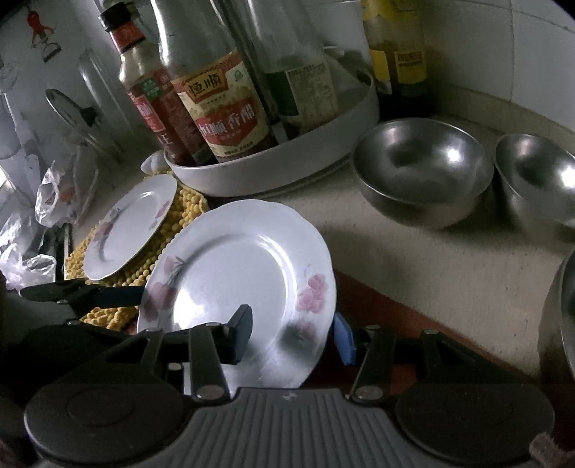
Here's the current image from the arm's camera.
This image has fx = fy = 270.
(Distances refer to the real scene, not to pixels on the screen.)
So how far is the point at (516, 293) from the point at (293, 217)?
171 mm
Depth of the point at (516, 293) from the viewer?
138 mm
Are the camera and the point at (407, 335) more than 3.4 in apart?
yes
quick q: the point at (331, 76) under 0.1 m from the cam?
no
